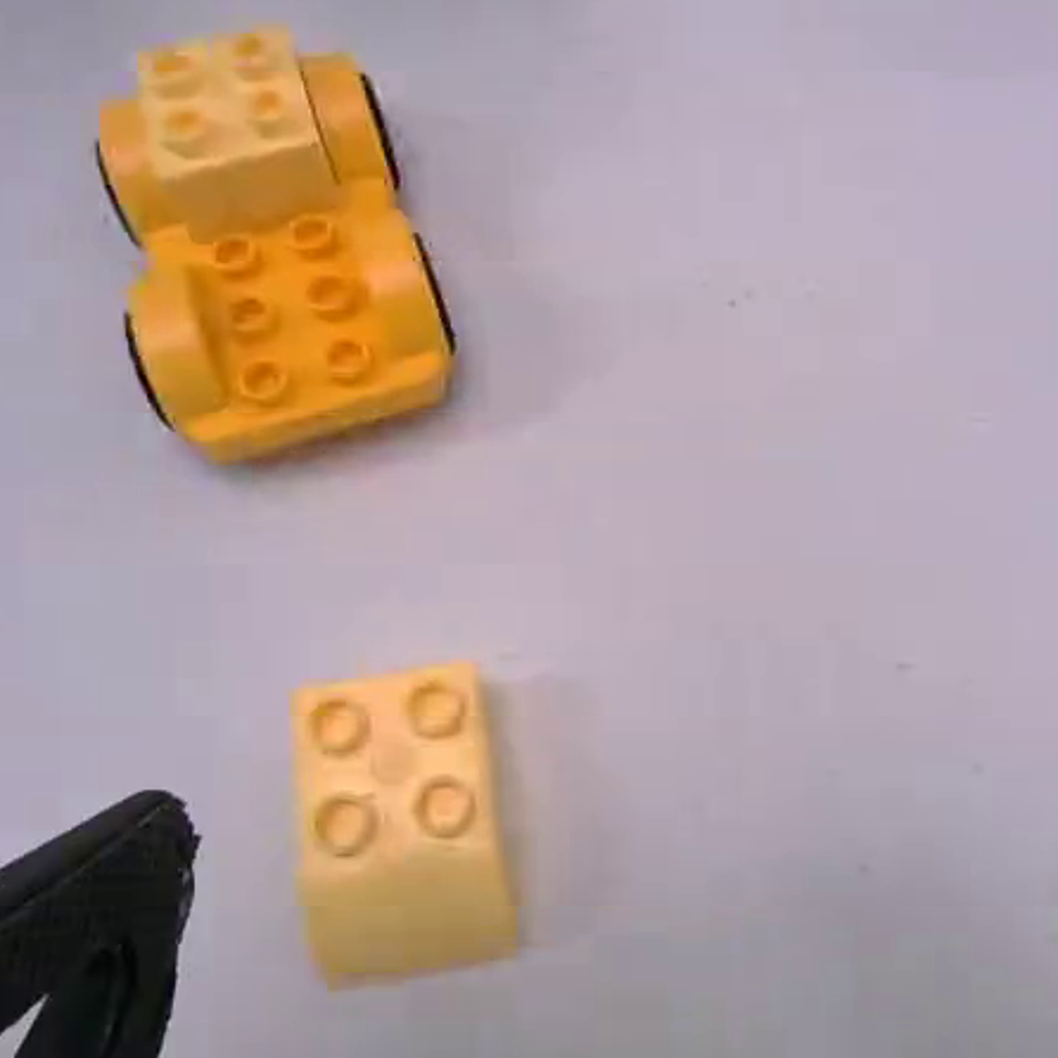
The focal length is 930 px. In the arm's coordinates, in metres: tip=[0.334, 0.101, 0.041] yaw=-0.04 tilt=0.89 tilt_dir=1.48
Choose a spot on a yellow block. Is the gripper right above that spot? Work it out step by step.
Yellow block: at (295, 333)
Where the gripper would land: (616, 883)
Offset right in the picture ~ -0.066 m
Offset up in the picture ~ 0.102 m
Picture right, in the arm's axes = (cos(yaw), sin(yaw)) = (cos(-0.04), sin(-0.04)) = (0.999, -0.040)
Picture up, in the arm's axes = (-sin(yaw), cos(yaw)) = (0.040, 0.999)
Move = offset right * picture right + offset up * picture up = -0.066 * (0.999, -0.040) + 0.102 * (0.040, 0.999) = (-0.062, 0.105) m
Target = tip + move = (0.334, 0.101) + (-0.062, 0.105) = (0.272, 0.206) m
Length of the move = sqrt((-0.062)**2 + 0.105**2) = 0.122 m
Lined up (within 0.02 m)? 0.122 >= 0.02, so no
